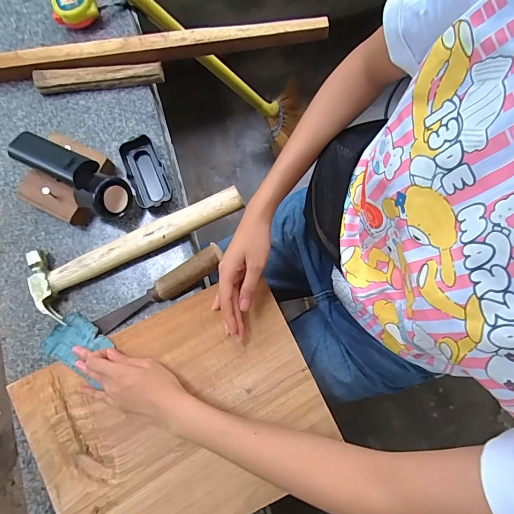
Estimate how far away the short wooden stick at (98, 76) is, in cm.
55.9
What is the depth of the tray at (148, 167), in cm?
53.0
